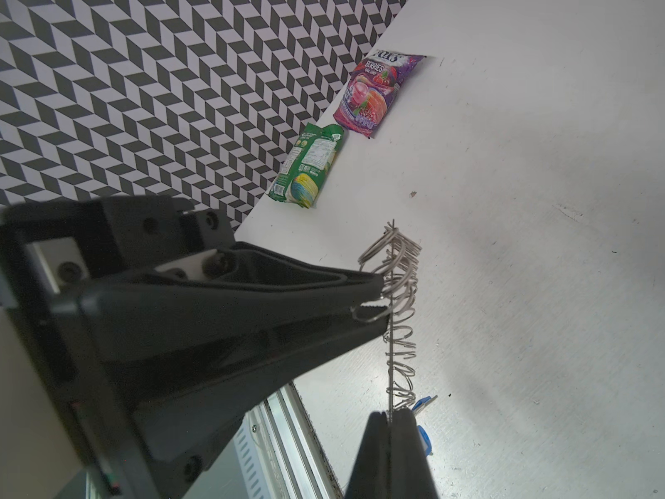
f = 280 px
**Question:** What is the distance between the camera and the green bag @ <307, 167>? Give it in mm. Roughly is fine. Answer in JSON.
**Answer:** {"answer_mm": 535}

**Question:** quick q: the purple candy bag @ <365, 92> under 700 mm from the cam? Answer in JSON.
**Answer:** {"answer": true}

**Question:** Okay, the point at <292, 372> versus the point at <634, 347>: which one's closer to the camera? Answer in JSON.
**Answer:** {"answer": "point at <292, 372>"}

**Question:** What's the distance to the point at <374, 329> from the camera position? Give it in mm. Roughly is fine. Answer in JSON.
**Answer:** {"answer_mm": 111}

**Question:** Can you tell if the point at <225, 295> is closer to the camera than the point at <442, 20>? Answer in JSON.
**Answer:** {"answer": true}

